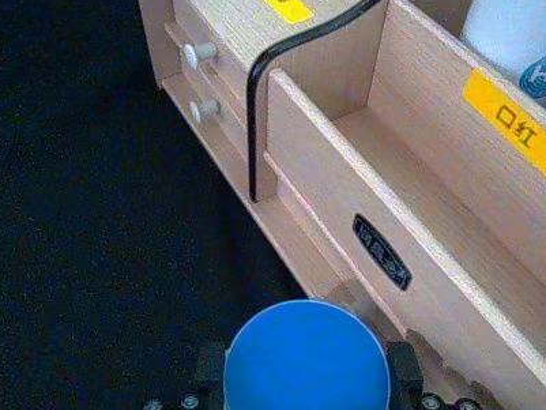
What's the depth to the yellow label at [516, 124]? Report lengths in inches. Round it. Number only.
7
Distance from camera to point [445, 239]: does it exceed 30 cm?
no
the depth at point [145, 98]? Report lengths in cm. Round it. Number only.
32
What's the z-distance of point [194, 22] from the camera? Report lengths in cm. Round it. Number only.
25
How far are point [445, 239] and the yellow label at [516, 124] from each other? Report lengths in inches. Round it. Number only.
2
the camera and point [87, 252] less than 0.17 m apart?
no
